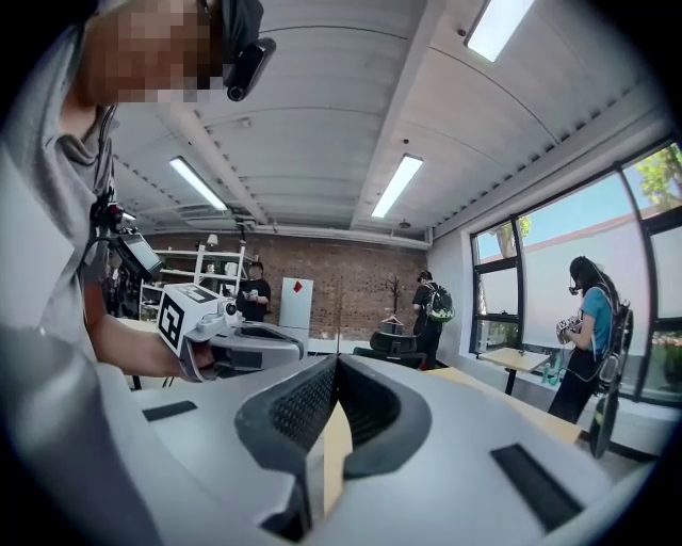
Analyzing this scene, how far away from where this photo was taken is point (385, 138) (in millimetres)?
1119

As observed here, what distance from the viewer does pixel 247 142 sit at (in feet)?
4.402

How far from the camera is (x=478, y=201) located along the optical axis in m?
1.872

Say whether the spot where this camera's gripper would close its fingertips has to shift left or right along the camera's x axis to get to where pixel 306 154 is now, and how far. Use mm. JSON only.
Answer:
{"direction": "left", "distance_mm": 406}

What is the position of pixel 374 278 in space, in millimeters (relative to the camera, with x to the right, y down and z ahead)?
(696, -19, 3370)

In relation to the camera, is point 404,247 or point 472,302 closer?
point 472,302

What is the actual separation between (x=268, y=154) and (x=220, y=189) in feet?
4.269

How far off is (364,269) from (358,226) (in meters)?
0.933

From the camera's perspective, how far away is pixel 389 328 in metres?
3.137

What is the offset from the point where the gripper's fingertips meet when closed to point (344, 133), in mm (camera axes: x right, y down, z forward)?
(37, -1521, 1188)

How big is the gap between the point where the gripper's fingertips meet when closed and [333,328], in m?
3.255

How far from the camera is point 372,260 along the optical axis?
340.6 centimetres

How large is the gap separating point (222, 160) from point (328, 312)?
3072mm

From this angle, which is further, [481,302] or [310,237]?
[310,237]

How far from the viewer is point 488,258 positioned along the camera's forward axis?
212.5 cm

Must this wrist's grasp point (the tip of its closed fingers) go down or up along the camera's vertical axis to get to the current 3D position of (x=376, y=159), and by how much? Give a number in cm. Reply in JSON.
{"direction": "up", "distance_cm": 126.4}

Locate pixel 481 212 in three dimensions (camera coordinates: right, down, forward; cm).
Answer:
(209.6, -101.0, 187.4)

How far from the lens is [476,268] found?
232.9 cm

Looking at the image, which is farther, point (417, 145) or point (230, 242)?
point (230, 242)

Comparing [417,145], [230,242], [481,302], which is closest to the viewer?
[417,145]

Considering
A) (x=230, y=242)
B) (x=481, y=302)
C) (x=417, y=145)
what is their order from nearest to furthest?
(x=417, y=145) < (x=481, y=302) < (x=230, y=242)

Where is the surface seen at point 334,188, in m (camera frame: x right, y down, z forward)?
(-0.114, -1.364, 2.209)

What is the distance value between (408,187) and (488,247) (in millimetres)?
1701

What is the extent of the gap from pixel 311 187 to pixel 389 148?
124.8cm

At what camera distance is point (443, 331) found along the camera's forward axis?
105.74 inches

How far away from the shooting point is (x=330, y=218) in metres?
3.147

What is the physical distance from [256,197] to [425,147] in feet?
8.759
